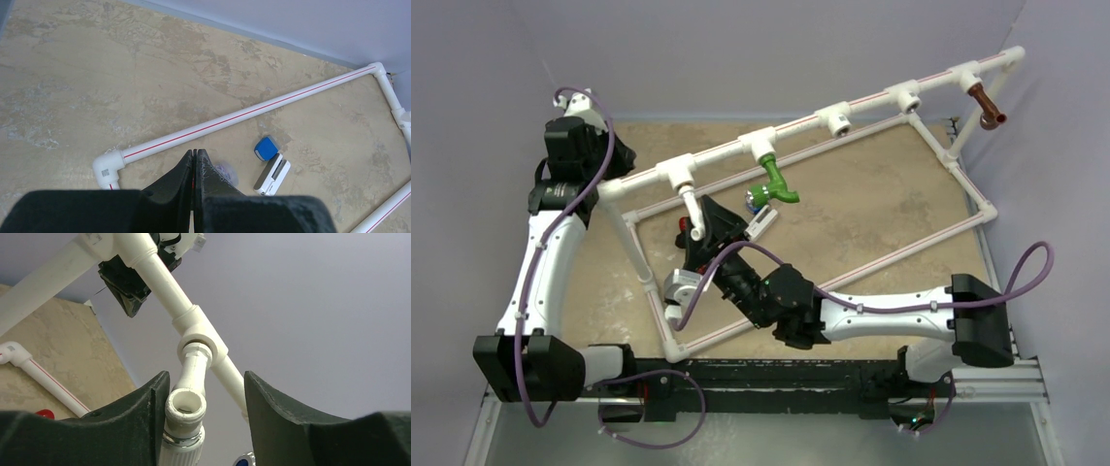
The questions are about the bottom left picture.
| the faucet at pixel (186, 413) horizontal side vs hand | left |
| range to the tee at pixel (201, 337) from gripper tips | 0.060 meters |
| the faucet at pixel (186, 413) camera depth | 0.113 meters |
